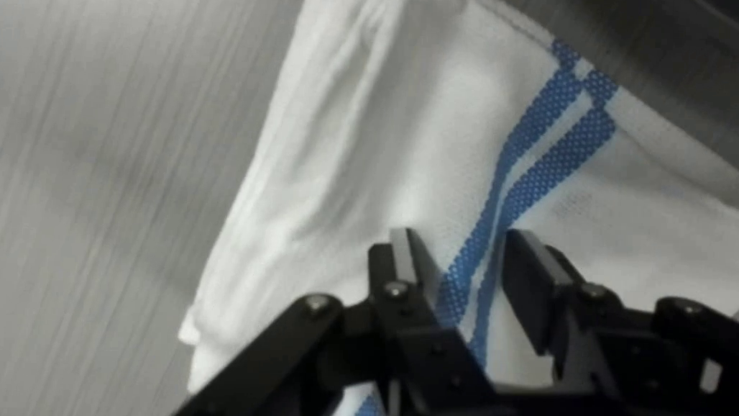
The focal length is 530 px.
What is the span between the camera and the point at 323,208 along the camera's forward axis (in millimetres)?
157

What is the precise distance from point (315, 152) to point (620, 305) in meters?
0.090

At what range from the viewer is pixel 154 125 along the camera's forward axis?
6.30 inches

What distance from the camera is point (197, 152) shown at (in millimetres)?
163

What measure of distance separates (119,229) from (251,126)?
2.19 inches

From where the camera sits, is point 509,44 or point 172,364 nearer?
point 509,44

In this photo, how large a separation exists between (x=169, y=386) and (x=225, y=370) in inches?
4.10

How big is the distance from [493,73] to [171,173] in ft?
0.334

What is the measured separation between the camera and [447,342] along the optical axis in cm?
10.2

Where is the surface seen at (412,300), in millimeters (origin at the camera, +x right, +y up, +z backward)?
(10, -22, -125)

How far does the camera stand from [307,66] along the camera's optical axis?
14.9 centimetres

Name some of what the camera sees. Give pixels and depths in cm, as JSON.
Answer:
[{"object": "counter", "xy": [46, 199], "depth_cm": 16.6}]

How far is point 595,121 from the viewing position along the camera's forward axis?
0.505 feet

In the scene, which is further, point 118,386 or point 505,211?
point 118,386

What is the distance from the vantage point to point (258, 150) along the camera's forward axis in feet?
0.524

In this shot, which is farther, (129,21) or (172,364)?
(172,364)

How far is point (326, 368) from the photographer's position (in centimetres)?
11.5

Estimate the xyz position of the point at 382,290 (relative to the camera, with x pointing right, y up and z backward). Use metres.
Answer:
(0.003, -0.020, -0.130)
